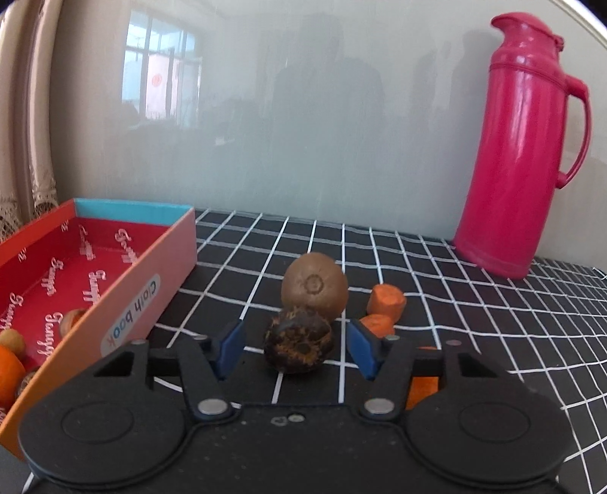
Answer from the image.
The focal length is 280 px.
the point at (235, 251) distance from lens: 0.31 m.
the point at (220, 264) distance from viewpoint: 0.29 m.
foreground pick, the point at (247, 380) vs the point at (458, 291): The point at (247, 380).
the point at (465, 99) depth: 0.33 m.
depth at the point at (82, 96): 0.38 m.
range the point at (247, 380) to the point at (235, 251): 0.18 m.
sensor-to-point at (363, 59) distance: 0.33 m.
